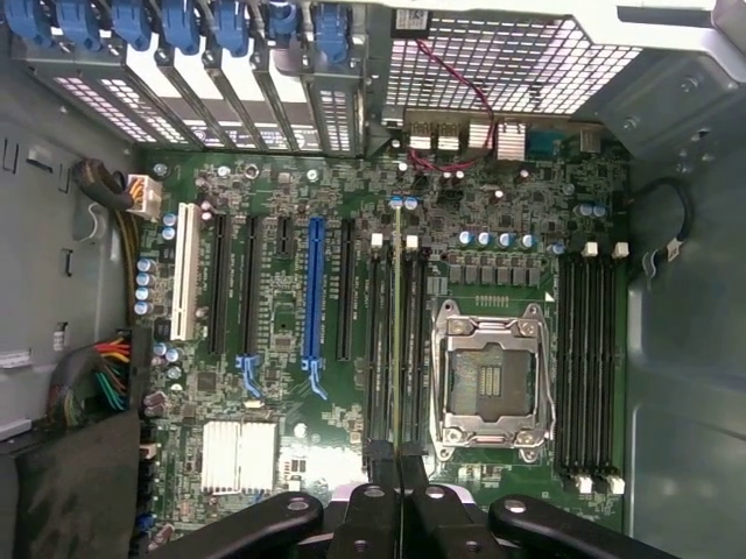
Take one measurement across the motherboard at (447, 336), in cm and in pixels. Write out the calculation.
Real size ~ 30.3 cm
Opposite edges: (154, 341), (623, 333)
Size in pixels = sqrt((623 - 154)**2 + (341 - 333)**2) = 469 px
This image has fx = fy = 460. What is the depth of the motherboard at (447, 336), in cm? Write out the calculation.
Distance from the camera = focal length * real size / size in pixels = 460 * 30.3 / 469 = 29.7 cm
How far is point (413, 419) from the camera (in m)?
0.292
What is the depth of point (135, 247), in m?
0.291
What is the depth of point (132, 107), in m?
0.236
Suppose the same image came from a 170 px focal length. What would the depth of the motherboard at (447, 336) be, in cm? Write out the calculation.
Distance from the camera = focal length * real size / size in pixels = 170 * 30.3 / 469 = 11.0 cm
